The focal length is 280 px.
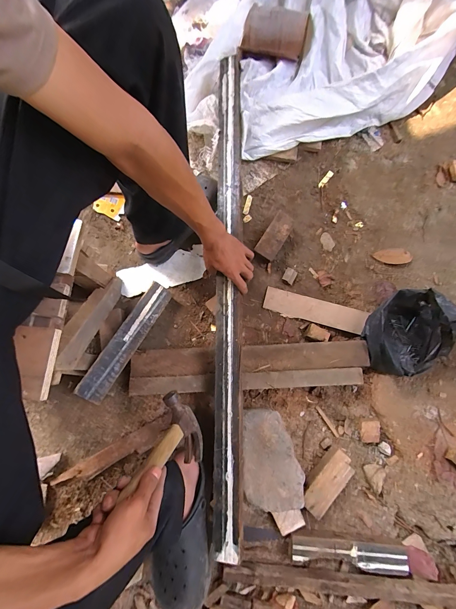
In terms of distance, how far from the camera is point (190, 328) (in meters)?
0.717

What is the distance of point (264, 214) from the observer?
0.769m

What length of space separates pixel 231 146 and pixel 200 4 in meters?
0.558

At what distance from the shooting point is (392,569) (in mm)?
578

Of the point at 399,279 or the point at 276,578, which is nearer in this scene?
the point at 276,578

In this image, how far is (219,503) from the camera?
21.37 inches

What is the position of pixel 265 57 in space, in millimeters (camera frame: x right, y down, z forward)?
(111, -720, 808)

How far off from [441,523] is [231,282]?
0.721 m

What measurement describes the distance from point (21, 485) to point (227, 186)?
650 mm

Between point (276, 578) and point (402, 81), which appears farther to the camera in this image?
point (402, 81)

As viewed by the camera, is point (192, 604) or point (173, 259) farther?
point (173, 259)

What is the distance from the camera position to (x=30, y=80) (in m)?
0.228

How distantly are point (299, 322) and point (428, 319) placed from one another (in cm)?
29.7

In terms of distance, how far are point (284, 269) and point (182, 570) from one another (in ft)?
2.205

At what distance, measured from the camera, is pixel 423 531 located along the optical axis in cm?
63.3

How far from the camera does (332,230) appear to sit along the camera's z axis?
0.757m

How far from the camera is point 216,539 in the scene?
1.745 feet

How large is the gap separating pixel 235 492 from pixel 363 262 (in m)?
0.620

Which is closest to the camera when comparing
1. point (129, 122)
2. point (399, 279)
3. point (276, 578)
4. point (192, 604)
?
point (129, 122)

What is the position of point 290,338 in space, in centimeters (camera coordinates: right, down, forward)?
(16.0, 8.6, 70.4)

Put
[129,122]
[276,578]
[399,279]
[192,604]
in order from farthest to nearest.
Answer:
[399,279] → [276,578] → [192,604] → [129,122]

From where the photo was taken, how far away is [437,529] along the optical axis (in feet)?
2.047

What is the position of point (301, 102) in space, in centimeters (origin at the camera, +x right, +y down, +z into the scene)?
(20.1, -54.8, 75.2)
